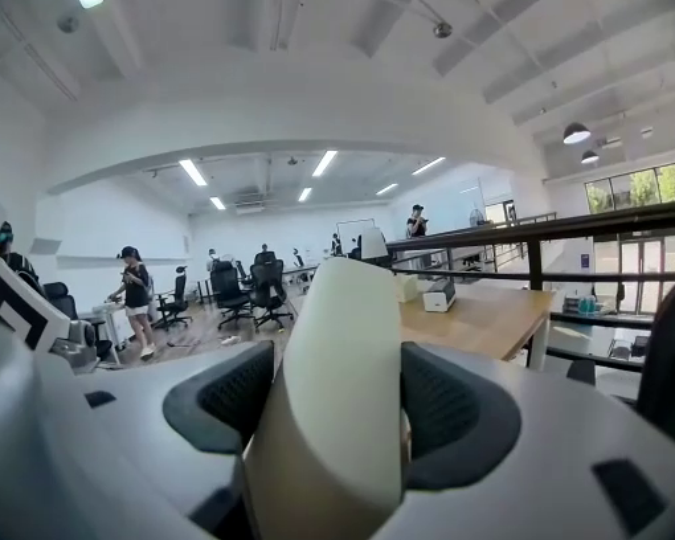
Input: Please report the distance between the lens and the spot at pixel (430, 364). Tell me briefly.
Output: Estimated at 73mm.
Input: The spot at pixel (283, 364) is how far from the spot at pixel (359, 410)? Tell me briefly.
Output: I get 41mm.
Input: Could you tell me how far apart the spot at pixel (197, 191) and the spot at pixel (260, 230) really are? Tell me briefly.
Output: About 2173mm, straight-line.
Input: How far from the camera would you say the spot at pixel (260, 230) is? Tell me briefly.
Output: Depth: 5167mm.
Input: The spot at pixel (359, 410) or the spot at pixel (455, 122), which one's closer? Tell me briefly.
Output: The spot at pixel (359, 410) is in front.
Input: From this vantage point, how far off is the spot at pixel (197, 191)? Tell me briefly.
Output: About 4611mm.
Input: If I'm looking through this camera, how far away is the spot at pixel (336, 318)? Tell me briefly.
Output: Looks like 102mm.
